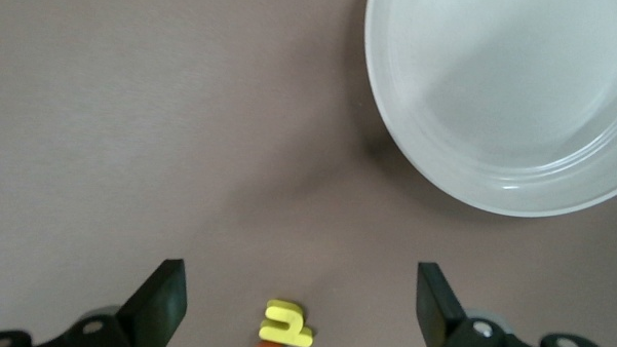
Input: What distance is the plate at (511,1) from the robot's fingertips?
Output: About 18.1 cm.
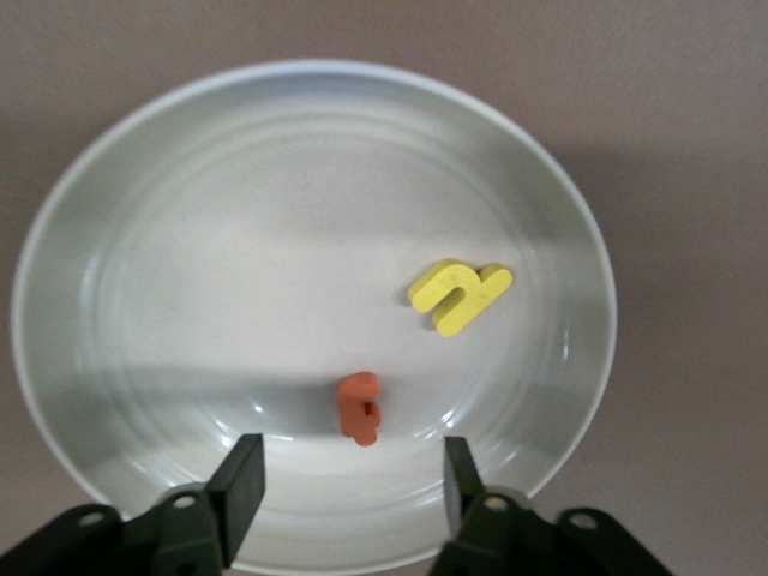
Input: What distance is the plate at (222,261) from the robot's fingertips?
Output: About 8.3 cm.
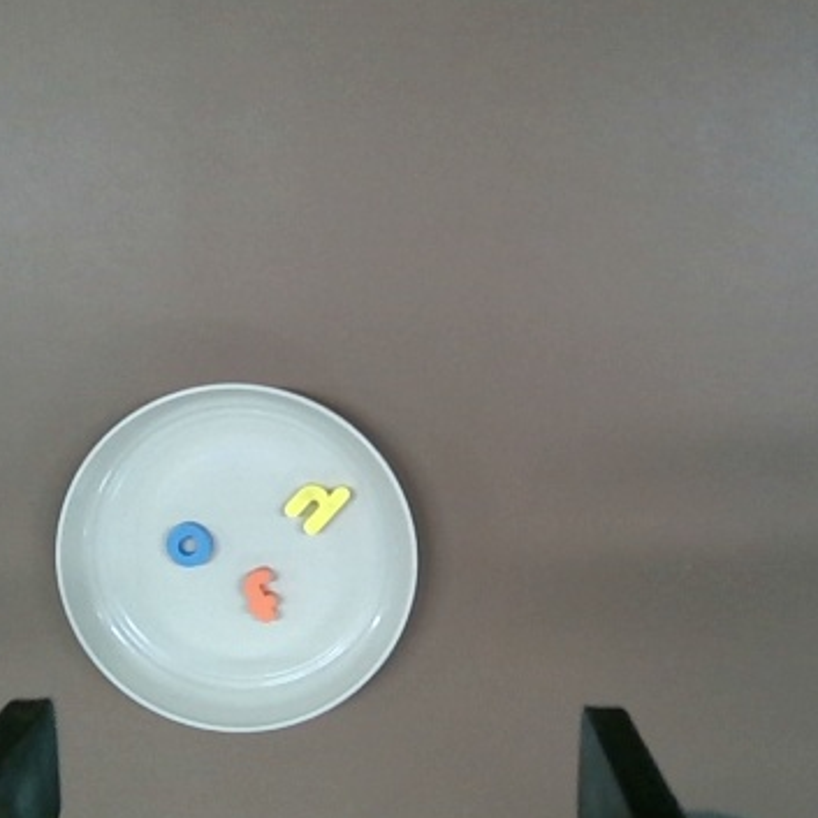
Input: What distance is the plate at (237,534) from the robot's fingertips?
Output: About 35.5 cm.
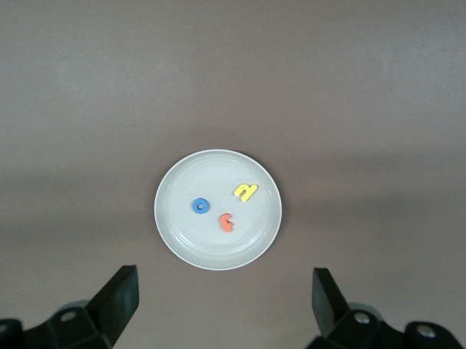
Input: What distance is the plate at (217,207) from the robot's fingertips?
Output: About 32.0 cm.
